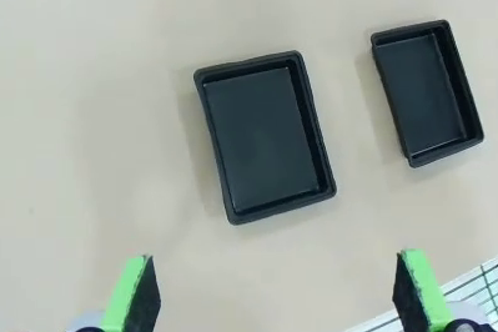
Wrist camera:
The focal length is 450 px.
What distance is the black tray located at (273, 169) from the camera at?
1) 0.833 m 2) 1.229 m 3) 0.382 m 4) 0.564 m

4) 0.564 m

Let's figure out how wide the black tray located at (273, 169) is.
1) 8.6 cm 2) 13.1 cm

2) 13.1 cm

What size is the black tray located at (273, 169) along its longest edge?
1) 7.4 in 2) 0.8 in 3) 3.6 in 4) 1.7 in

1) 7.4 in

